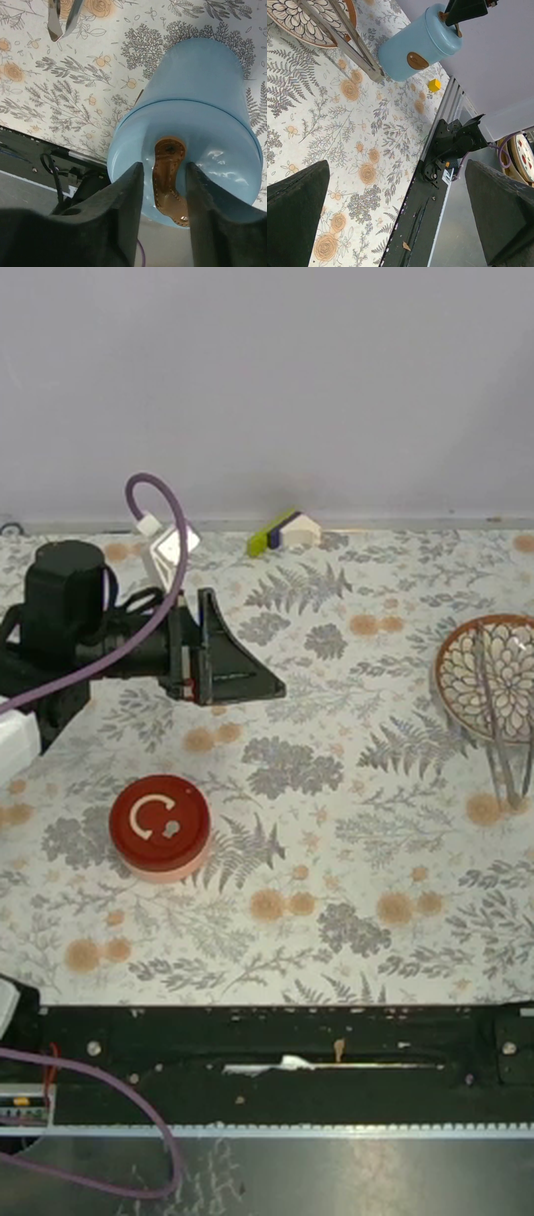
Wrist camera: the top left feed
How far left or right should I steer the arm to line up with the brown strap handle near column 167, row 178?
2 mm to the right.

